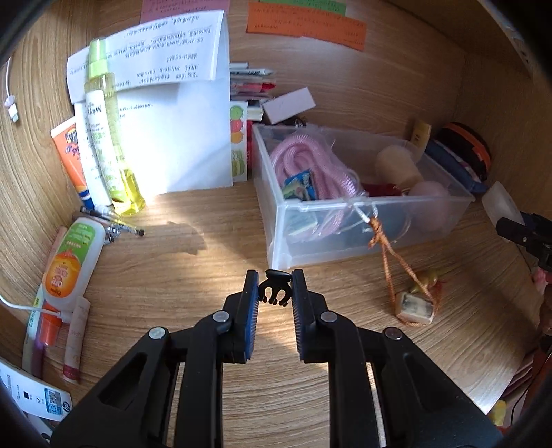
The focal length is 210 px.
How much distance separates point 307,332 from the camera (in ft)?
0.239

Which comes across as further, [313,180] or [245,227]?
[245,227]

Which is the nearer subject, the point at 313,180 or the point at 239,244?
the point at 313,180

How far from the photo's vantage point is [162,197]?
251mm

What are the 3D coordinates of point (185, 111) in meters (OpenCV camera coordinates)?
(-0.100, -0.123, 0.195)

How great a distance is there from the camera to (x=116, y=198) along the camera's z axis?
20.1 cm

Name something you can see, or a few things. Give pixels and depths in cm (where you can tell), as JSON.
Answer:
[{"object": "charm", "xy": [414, 303], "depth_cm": 14.9}, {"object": "single clear plastic bin", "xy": [345, 238]}]

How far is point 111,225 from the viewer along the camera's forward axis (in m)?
0.191

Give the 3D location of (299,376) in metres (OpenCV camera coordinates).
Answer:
(0.016, 0.105, 0.119)

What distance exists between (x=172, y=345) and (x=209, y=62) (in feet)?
0.626

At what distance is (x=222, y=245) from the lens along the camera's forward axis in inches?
7.94

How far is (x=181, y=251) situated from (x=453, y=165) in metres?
0.491

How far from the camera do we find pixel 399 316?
14.7cm

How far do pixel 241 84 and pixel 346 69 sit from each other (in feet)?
0.734

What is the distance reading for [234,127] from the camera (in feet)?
0.780

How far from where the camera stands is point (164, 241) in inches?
7.77

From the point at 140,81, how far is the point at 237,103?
0.119 m

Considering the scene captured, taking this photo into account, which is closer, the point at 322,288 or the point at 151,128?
the point at 322,288
